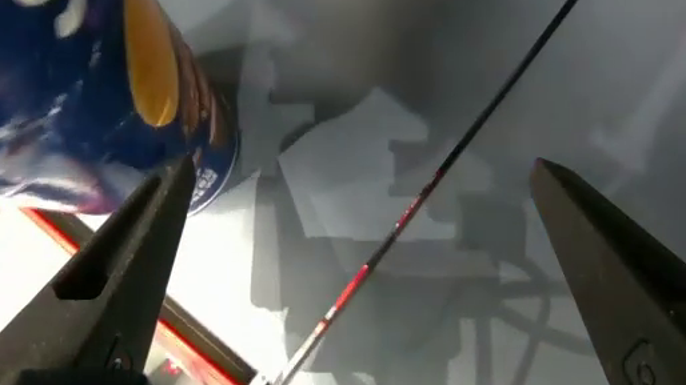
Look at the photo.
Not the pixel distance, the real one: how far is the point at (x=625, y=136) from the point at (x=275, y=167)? 0.161 m
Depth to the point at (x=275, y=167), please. 0.193 m
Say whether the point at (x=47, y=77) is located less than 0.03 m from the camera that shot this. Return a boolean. false
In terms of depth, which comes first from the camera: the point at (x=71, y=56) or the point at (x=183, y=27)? the point at (x=71, y=56)
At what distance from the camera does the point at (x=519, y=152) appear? 0.199 m
